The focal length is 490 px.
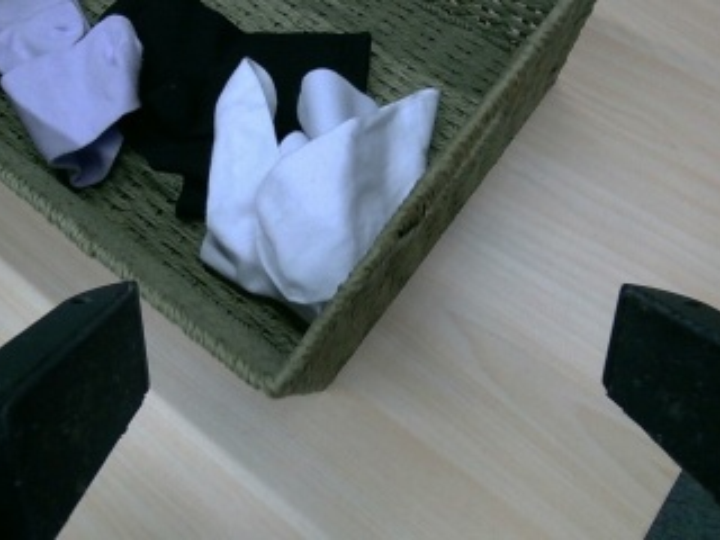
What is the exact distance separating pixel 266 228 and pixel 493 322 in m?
0.141

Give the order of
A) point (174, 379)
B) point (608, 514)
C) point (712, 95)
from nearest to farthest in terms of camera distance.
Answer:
1. point (608, 514)
2. point (174, 379)
3. point (712, 95)

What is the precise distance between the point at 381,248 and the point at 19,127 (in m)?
0.311

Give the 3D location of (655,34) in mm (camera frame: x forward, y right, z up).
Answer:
(334, 196, 156)

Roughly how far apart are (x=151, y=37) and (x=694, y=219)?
1.183ft

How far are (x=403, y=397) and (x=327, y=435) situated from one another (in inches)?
1.91

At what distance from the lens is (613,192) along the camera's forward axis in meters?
0.306

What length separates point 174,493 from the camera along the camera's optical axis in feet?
0.894

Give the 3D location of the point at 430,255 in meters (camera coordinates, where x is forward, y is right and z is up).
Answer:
(0.301, 0.043, 0.009)

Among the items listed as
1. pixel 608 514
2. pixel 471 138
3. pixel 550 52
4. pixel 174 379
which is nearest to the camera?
pixel 471 138

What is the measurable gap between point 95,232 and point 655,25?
36.9 centimetres

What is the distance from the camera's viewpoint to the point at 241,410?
0.283 meters

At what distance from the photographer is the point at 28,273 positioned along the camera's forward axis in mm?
312

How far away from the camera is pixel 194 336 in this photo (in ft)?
0.576

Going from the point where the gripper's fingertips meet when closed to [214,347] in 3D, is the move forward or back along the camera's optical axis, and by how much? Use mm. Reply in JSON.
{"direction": "forward", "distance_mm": 62}

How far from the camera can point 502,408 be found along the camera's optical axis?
276mm

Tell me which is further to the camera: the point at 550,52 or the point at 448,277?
the point at 448,277

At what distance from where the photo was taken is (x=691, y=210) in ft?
0.984

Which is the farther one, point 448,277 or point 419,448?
point 448,277

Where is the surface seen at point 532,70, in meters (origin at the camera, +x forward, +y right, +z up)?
(0.224, 0.077, 0.090)

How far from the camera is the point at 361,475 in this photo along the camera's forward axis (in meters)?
0.271

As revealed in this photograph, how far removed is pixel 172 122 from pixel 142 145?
1.03 inches

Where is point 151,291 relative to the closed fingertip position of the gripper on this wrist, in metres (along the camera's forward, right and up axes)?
(0.067, -0.081, -0.002)

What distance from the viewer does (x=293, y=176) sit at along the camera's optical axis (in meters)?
0.258

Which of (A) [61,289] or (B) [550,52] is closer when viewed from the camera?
(B) [550,52]

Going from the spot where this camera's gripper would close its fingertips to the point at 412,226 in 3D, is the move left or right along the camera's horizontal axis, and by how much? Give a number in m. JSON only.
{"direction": "right", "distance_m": 0.019}

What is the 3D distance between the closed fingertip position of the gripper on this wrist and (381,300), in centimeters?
13.8
